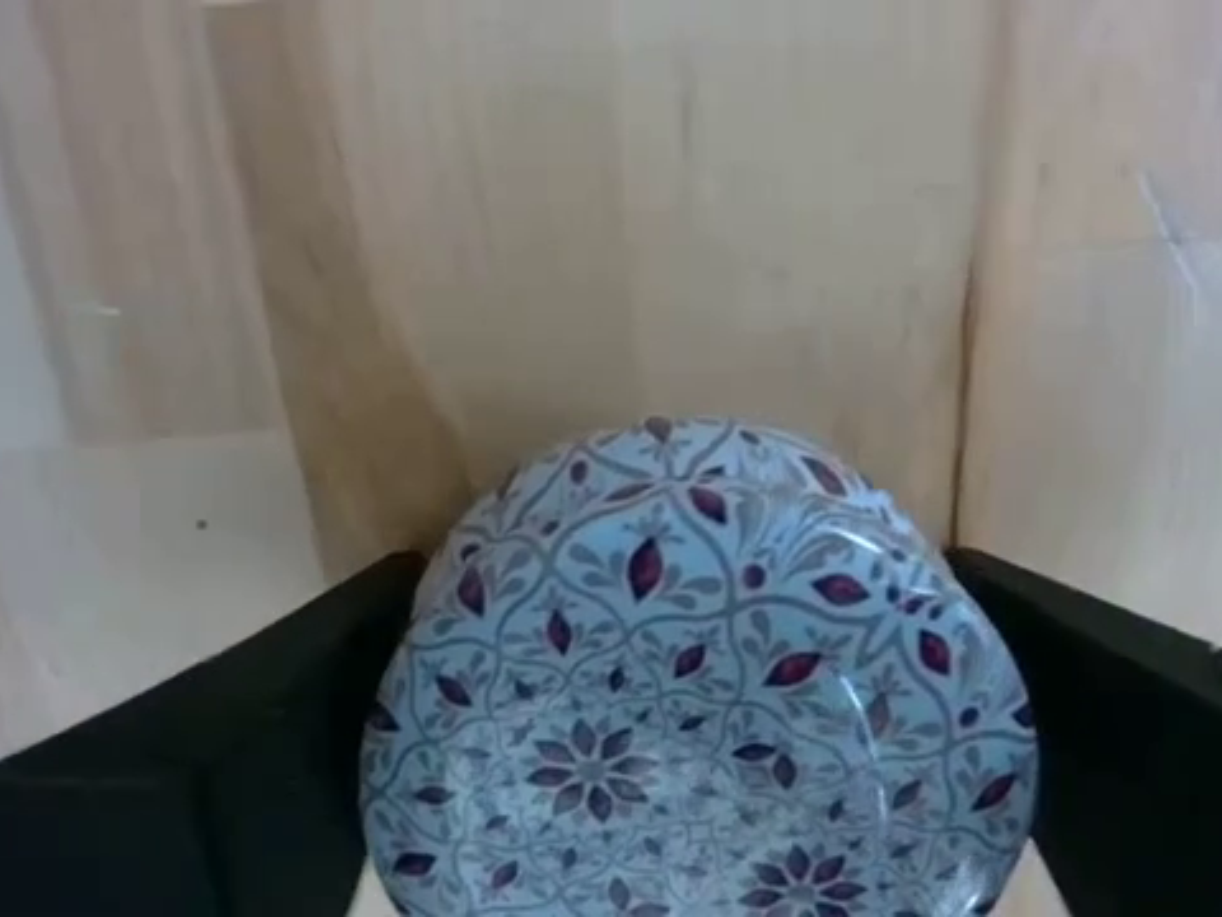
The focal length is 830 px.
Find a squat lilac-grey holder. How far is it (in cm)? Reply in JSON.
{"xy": [698, 724], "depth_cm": 7.3}
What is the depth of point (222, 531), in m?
0.104
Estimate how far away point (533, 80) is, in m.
0.087
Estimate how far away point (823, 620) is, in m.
0.070
